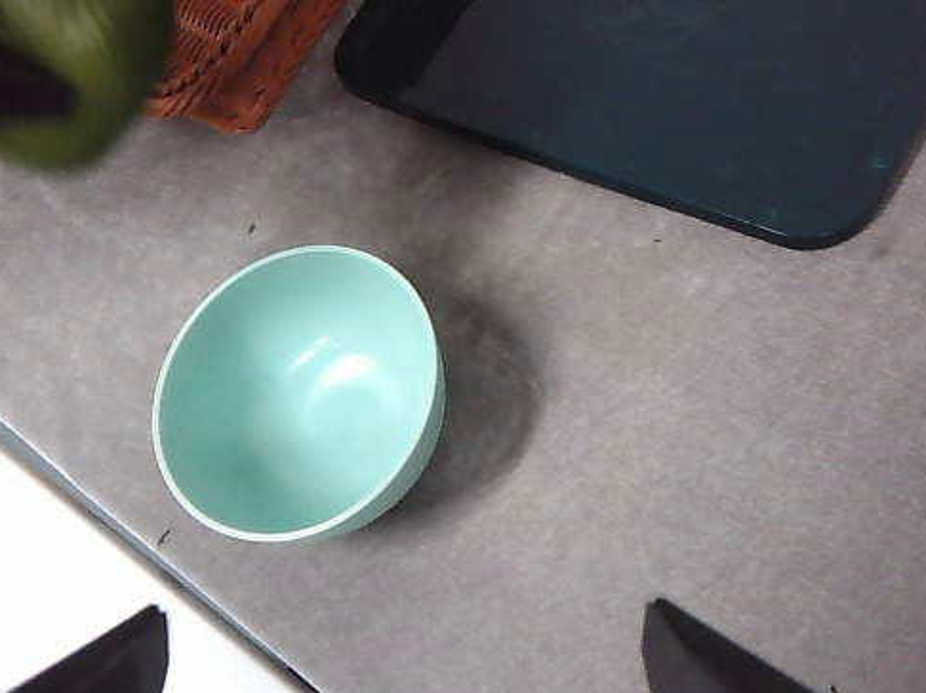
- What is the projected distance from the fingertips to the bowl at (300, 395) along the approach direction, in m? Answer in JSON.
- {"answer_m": 0.255}
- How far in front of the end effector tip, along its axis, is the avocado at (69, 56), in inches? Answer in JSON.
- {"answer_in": 3.5}
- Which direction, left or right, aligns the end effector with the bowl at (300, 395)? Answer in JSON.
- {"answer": "left"}
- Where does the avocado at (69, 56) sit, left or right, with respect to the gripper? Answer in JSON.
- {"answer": "left"}
